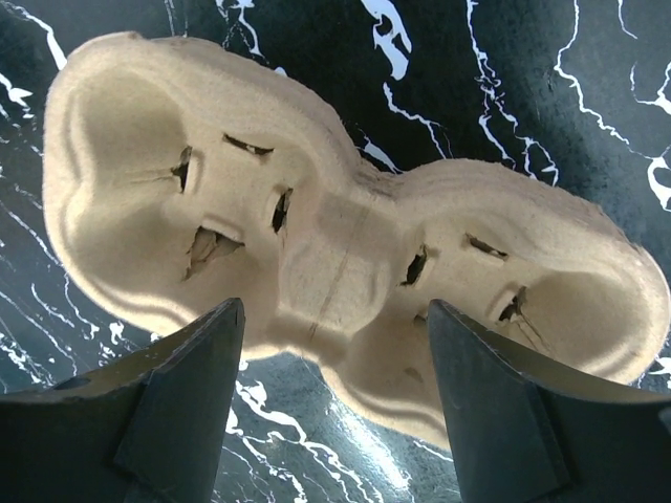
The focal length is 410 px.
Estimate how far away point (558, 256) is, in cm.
12.5
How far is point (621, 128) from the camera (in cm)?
16.8
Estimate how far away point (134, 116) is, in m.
0.134
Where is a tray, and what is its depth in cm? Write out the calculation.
Position in the image: (336, 241)
Edge pixels: (44, 131), (640, 375)
Size in the image = sqrt((640 - 44)^2 + (375 - 131)^2) = 644 px
Real size ≈ 21.3 cm
Depth = focal length * real size / size in the image = 410 * 21.3 / 644 = 13.6 cm
